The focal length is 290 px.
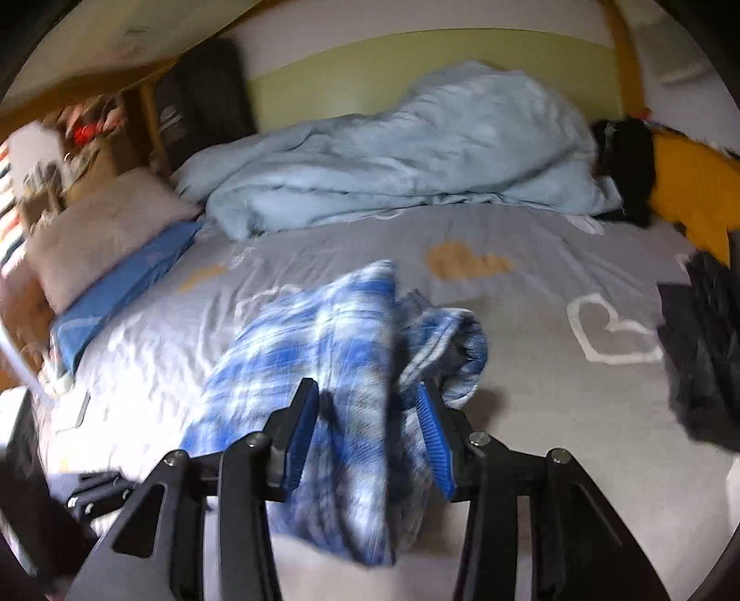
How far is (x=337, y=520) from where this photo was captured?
8.2cm

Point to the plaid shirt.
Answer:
[342, 352]

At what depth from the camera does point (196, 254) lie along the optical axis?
75.0cm

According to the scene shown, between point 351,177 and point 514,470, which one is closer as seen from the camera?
point 514,470

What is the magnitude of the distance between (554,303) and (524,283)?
5.4 cm

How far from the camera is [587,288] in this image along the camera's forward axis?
280mm

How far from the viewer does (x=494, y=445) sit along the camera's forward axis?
0.226 feet

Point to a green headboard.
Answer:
(416, 60)

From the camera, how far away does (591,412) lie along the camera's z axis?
16.5cm

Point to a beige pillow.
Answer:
[102, 227]

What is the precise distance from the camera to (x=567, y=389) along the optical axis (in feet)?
0.626

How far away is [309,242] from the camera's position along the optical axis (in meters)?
0.593

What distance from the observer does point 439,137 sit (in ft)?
1.779

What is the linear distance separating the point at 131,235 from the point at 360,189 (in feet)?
2.372

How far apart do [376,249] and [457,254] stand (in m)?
0.145

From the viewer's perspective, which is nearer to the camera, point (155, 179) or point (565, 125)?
point (565, 125)

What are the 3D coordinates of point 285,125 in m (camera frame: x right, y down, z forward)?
(-0.306, -0.692, 0.850)

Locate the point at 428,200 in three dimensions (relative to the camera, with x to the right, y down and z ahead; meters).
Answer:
(0.135, -0.253, 0.595)

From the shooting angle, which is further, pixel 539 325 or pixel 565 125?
pixel 565 125

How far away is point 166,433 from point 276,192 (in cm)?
58.1

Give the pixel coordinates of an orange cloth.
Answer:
(689,185)
